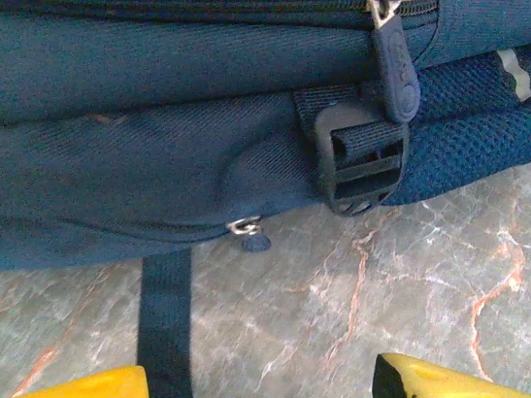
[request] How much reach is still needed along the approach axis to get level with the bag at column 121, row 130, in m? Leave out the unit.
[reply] 0.040
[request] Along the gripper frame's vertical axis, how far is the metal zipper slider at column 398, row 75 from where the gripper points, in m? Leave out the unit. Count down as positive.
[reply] -0.066
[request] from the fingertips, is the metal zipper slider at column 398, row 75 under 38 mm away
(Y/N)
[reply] N.
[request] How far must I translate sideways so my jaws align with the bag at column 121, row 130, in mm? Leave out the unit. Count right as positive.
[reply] -39
